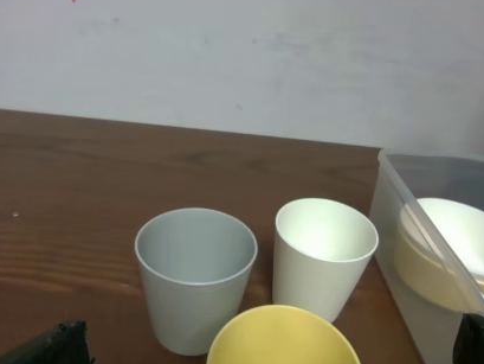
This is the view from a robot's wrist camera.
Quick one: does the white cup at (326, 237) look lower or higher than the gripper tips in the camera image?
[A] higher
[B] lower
[A] higher
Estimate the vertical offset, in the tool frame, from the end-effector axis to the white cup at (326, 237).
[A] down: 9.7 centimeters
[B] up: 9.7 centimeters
[A] down: 9.7 centimeters
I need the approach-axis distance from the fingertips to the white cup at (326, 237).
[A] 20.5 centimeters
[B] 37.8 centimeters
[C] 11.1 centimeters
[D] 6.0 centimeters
[A] 20.5 centimeters
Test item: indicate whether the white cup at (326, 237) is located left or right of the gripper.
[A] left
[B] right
[B] right
